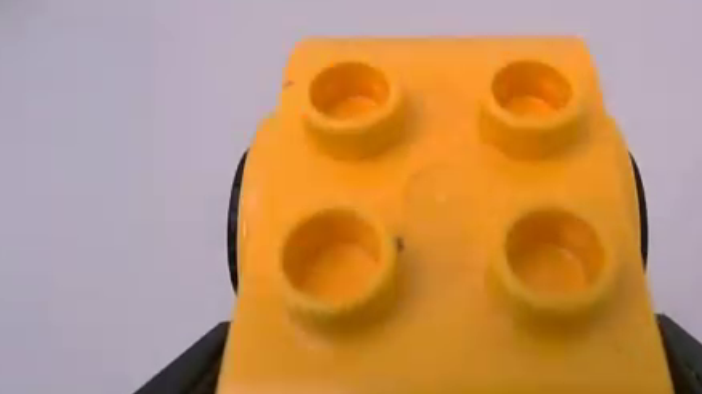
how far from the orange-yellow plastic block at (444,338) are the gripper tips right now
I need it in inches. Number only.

1.3

